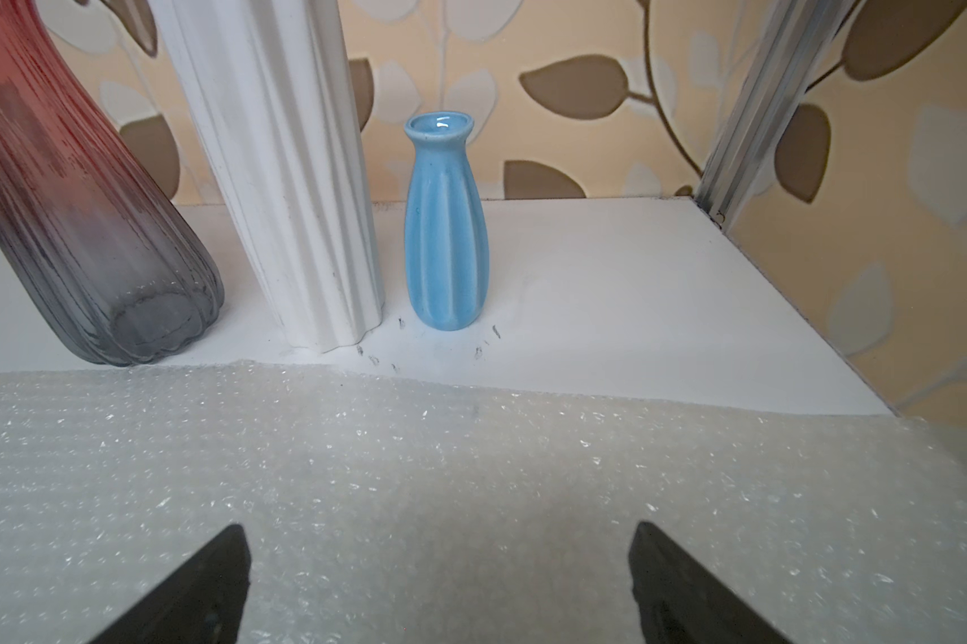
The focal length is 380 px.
The approach depth from the fingertips to the small blue vase is about 0.173 m.
For the fingers to point right at the small blue vase, the wrist-cam view says move up.
The approach-axis offset between the TCP and the bubble wrap sheet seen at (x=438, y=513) is 0.072 m.
